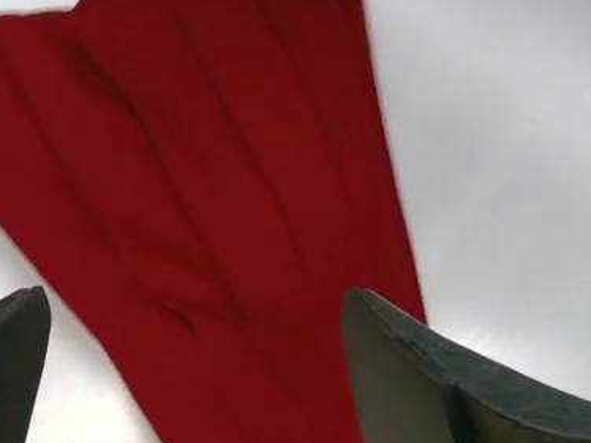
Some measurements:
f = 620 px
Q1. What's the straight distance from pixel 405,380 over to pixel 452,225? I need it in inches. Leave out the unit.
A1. 14.8

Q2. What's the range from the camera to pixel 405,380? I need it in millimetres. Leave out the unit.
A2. 103

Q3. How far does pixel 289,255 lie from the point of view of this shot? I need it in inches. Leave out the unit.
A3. 16.6

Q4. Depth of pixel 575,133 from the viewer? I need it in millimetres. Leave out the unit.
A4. 504

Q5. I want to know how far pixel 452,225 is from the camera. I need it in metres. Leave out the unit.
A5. 0.465

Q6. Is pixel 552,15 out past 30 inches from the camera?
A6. no

